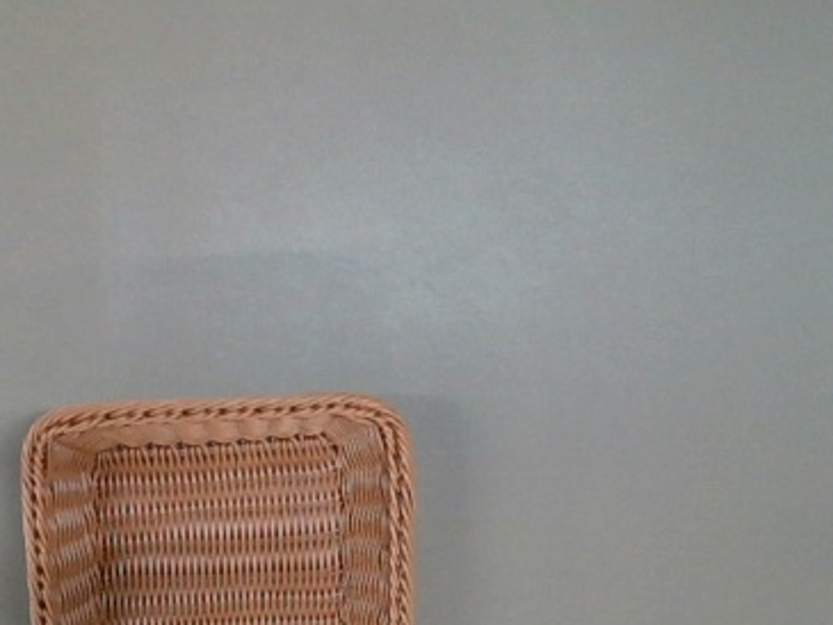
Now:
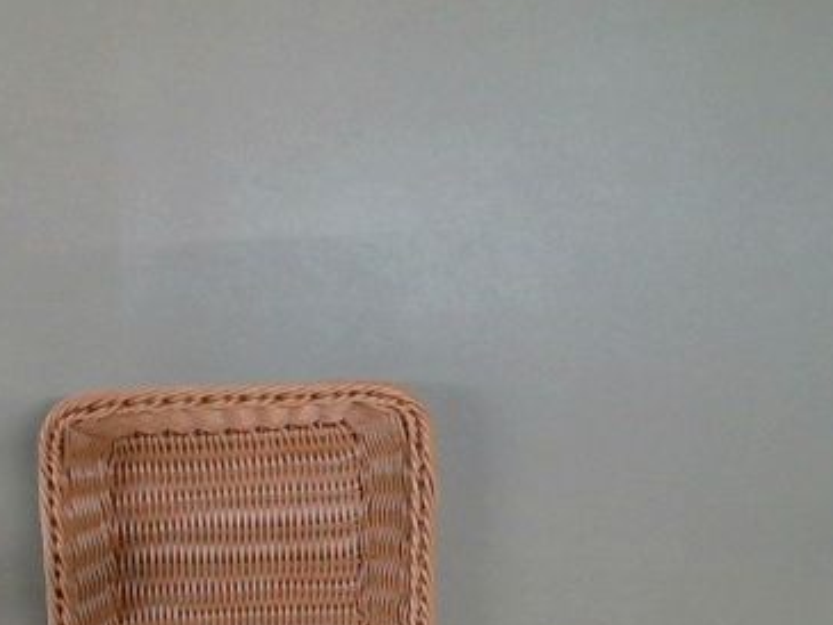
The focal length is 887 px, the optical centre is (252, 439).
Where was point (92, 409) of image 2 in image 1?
[74, 422]
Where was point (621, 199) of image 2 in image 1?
[597, 213]
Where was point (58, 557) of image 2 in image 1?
[41, 569]
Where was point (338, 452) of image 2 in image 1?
[319, 464]
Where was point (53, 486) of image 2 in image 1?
[36, 499]
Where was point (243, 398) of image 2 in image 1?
[222, 411]
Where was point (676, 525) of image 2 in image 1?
[655, 535]
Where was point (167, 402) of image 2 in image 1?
[148, 415]
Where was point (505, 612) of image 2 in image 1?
[486, 622]
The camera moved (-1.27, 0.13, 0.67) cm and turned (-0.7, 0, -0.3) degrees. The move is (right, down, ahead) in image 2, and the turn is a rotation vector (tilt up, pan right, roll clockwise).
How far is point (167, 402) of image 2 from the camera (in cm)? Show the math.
Match in image 1: (148, 415)
Lens distortion: small
With the camera's turn undone = (148, 415) rotated by (0.7, 0, 0.3) degrees = (148, 404)
Disparity in x = 148 − 167 = -19 px
Pixels from centre = 148 − 252 = -104 px
Depth = (focal length × move right − pixels from centre × move ahead) ÷ disparity = (887 × (-1.27) − (-104) × 0.67) ÷ (-19) = (-1126.49 − (-69.68)) ÷ (-19) = -1056.81 ÷ (-19) = 55.6 cm
